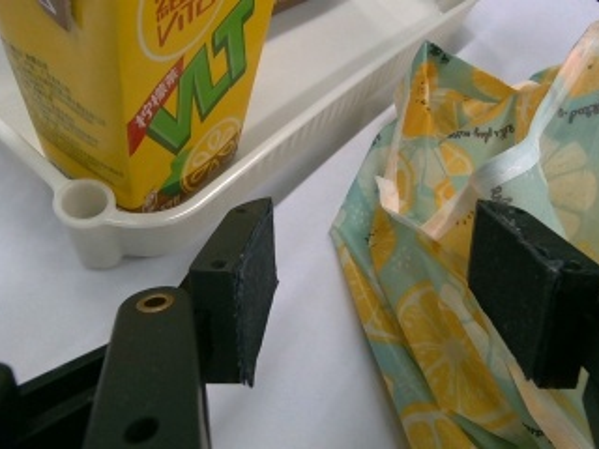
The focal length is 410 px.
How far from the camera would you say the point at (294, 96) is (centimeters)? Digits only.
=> 22.4
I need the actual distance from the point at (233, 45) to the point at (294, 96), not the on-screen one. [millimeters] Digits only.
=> 98
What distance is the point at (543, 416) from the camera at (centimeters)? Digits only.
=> 11.1
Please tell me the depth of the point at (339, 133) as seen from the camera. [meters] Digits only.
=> 0.220
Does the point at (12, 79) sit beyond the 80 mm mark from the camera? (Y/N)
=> Y.
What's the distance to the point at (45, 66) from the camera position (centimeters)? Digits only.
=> 10.5
